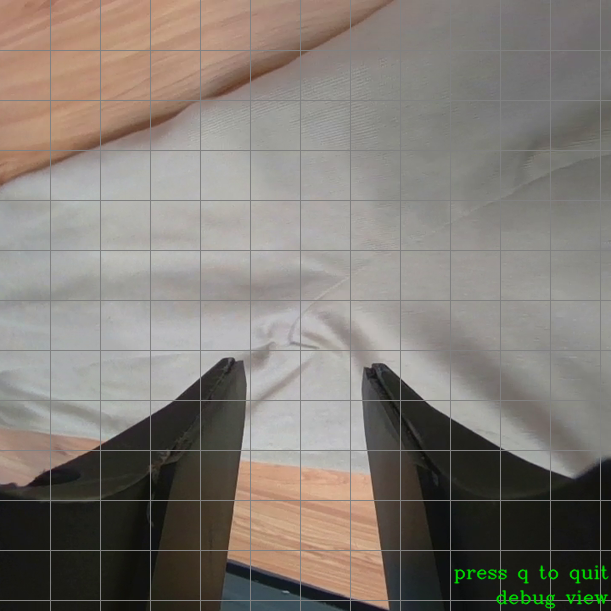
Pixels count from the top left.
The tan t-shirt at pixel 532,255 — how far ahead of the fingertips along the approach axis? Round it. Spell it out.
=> five centimetres
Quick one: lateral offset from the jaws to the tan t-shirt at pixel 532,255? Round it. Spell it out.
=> eight centimetres right
